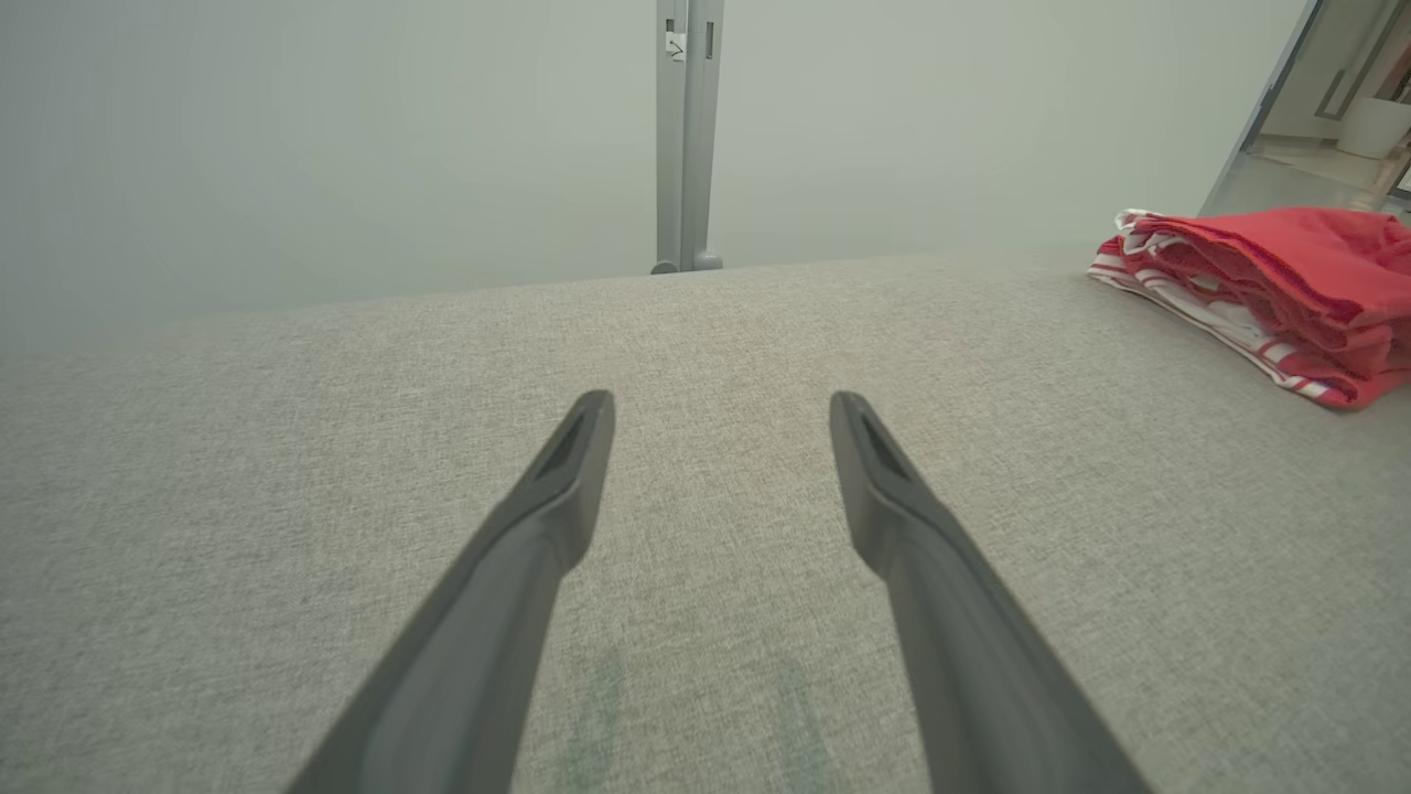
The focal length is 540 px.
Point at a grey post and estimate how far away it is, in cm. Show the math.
Position in the image: (686, 132)
Opposite edges: (656, 136), (715, 137)
Size in pixels = √((715 - 656)² + (137 - 136)²) = 59 px
Actual size ≈ 6.7 cm
Depth = focal length · actual size / size in pixels = 540 · 6.7 / 59 = 61.3 cm
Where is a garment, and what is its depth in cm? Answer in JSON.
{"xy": [1279, 291], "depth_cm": 28.5}
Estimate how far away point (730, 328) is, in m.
0.281
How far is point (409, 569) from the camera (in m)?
0.153
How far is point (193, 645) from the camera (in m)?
0.130
